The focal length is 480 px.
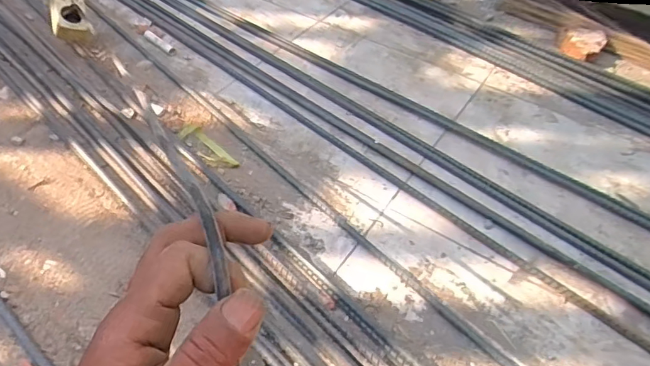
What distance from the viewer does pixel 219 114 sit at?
878 mm

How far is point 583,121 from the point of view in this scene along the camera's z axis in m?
0.924

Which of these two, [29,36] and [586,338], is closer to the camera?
[586,338]

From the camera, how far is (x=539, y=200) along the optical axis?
769mm

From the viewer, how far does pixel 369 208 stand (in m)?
0.742

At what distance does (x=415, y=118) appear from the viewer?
2.937 feet

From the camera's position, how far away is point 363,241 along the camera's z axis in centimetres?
69.6

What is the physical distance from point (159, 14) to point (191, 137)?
0.449 m

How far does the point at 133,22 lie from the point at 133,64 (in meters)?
0.173

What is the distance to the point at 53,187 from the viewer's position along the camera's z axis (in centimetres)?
74.4

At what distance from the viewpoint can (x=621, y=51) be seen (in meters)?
1.095

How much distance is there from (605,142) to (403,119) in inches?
14.70

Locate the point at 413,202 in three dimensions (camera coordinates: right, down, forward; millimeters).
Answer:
(139, 31, 756)

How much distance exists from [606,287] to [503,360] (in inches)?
8.29

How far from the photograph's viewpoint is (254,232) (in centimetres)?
24.4

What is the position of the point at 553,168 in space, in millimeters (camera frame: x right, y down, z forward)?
(389, -25, 821)

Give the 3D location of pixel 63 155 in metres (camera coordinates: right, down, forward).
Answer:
(-0.425, -0.046, 0.785)

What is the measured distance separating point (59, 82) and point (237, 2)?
47.1 cm

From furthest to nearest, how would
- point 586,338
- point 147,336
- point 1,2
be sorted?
point 1,2
point 586,338
point 147,336

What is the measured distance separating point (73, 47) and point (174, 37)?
198 mm

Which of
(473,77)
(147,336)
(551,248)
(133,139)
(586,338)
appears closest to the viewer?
(147,336)

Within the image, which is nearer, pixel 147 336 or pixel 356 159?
pixel 147 336

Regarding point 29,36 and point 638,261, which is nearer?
point 638,261
